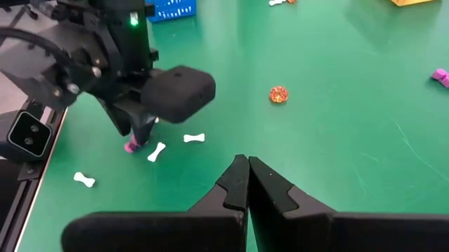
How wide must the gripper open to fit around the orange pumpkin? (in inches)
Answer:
1.0 in
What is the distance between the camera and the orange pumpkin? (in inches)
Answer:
11.9 in
